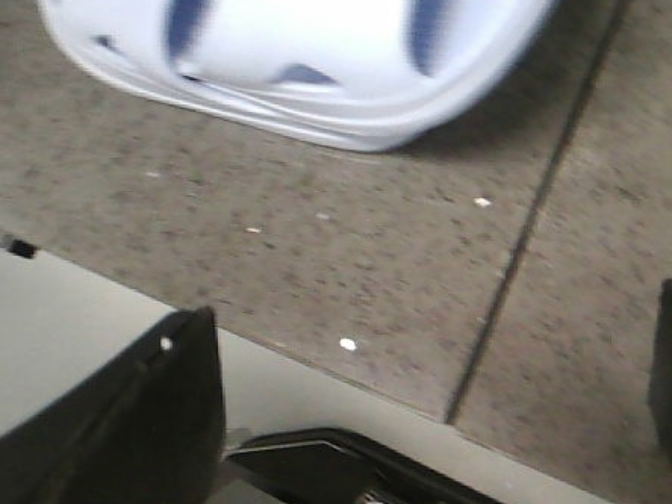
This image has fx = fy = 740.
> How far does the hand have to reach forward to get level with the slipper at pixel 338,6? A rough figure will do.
About 168 millimeters.
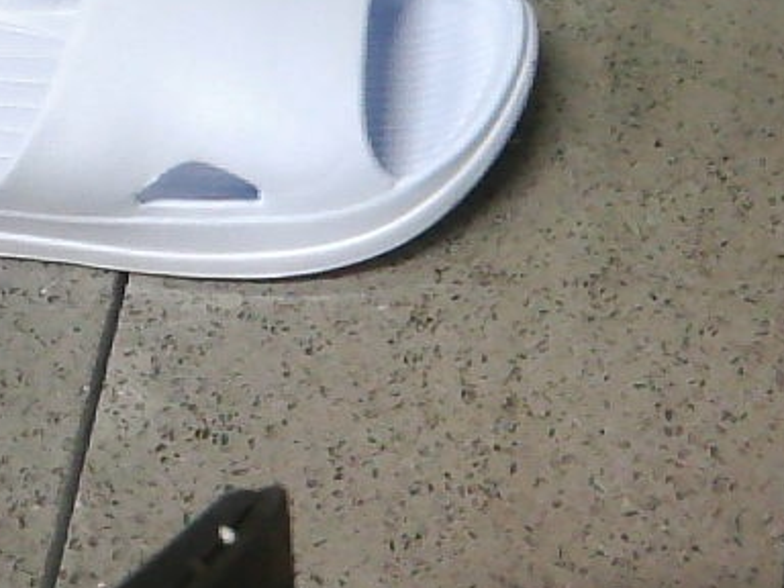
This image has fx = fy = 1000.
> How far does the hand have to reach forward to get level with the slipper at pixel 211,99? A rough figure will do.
About 164 millimeters.
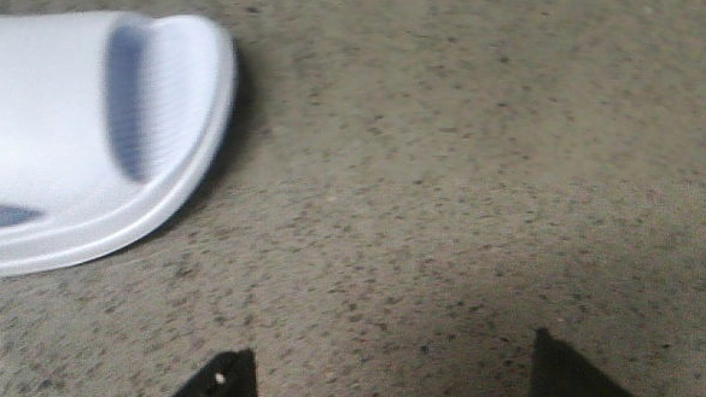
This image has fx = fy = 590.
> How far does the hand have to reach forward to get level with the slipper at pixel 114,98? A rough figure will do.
About 146 millimeters.
